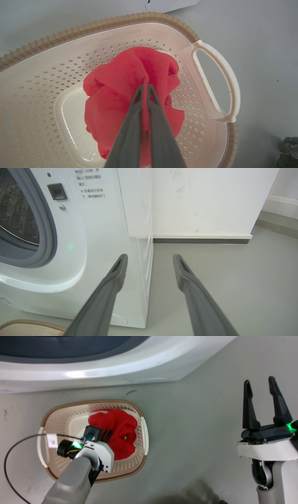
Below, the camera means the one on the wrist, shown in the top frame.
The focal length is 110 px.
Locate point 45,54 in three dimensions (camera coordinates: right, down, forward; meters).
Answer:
(-0.124, -0.031, 0.135)

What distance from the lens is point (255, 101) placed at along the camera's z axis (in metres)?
0.34

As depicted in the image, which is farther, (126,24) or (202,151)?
(202,151)

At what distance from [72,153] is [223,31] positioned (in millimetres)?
493

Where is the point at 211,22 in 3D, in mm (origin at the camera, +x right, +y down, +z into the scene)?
(186, -171, 335)

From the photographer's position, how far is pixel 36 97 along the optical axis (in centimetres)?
18.3

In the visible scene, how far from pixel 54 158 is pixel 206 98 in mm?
277

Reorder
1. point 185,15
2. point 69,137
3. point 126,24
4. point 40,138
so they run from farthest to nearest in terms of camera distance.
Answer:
point 185,15
point 69,137
point 40,138
point 126,24

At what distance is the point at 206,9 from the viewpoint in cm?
33.7

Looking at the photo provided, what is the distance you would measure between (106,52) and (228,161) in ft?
0.77

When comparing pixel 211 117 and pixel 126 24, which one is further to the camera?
pixel 211 117

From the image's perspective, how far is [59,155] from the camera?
0.662 ft

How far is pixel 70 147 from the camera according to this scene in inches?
9.19

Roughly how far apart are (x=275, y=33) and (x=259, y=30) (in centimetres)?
6.9

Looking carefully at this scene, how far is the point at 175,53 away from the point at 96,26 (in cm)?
13.2

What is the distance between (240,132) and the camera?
32.5 centimetres

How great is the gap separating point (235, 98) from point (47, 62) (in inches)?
9.77

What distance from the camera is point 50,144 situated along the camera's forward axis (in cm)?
19.5

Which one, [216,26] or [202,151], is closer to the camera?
[202,151]

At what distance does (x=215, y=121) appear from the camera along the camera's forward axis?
0.595ft

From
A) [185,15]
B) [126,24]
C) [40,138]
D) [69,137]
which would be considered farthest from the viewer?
[185,15]

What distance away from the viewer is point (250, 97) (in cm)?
33.6

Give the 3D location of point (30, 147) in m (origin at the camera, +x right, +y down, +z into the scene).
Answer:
(-0.175, 0.098, 0.161)
